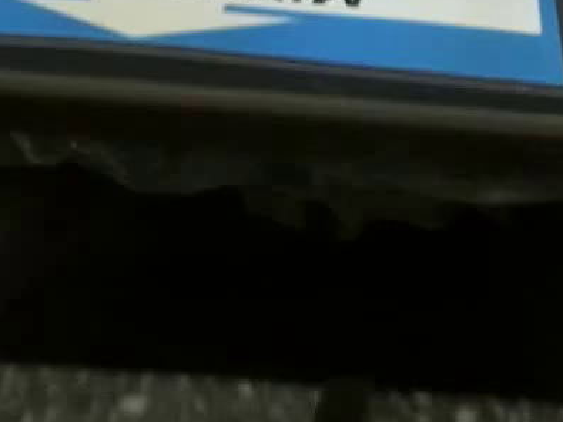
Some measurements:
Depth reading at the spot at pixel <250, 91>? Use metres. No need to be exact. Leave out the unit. 0.32
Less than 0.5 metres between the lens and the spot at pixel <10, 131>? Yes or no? Yes.
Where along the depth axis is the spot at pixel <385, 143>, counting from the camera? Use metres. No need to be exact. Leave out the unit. 0.32
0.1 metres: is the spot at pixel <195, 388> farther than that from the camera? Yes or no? Yes.
